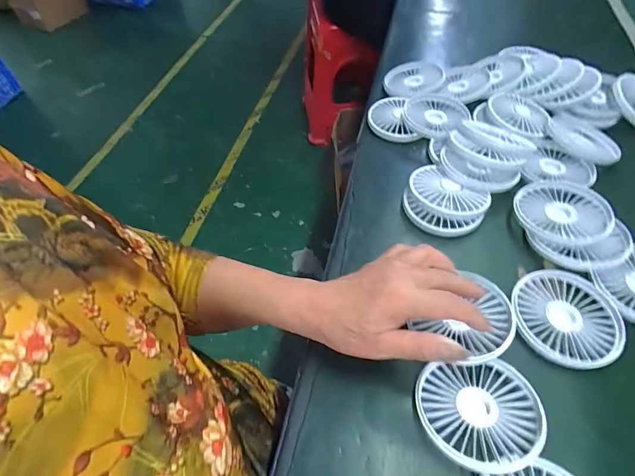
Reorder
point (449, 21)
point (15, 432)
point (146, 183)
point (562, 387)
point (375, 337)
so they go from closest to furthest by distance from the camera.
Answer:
point (15, 432)
point (375, 337)
point (562, 387)
point (449, 21)
point (146, 183)

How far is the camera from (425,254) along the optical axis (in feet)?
0.977

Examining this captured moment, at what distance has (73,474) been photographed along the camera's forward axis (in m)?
0.148

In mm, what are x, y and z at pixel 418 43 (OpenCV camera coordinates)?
(228, -441, 800)

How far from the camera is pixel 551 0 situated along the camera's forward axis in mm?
750

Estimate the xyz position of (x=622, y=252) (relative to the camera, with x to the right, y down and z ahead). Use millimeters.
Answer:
(289, 14, 335)

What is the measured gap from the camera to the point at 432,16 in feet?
2.497

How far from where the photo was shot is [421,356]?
25.6 centimetres

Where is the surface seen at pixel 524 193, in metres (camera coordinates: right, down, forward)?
(0.231, -0.050, 0.395)

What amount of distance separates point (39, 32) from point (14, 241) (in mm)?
2146

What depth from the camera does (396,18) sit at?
2.556 ft

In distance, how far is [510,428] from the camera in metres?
0.258

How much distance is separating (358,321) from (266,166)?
1.336 m

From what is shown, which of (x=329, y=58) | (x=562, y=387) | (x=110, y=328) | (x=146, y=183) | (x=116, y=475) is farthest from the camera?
(x=146, y=183)

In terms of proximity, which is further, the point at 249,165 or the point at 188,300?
the point at 249,165

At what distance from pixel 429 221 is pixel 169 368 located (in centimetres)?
29.2

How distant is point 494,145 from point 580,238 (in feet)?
0.424

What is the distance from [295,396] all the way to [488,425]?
150 millimetres

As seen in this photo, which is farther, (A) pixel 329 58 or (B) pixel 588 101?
(A) pixel 329 58

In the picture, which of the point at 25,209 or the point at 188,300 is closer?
the point at 25,209

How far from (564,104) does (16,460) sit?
628 millimetres

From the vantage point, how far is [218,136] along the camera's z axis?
1.609 m

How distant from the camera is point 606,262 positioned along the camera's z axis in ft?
1.082
